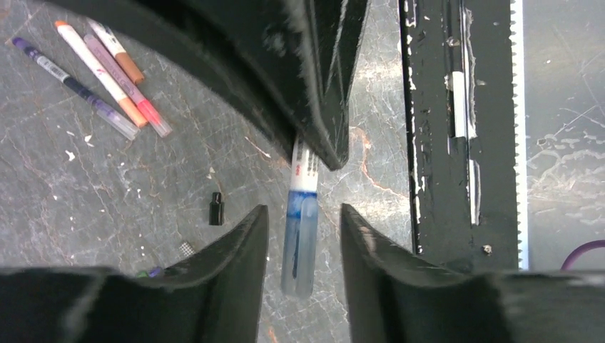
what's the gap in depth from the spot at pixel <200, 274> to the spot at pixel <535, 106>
26.2 centimetres behind.

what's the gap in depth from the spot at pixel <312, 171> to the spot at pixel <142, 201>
19.9 centimetres behind.

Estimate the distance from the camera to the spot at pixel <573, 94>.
The camera is 33.6 centimetres from the spot at pixel <573, 94>.

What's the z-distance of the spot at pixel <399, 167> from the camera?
That's 33.3 centimetres.

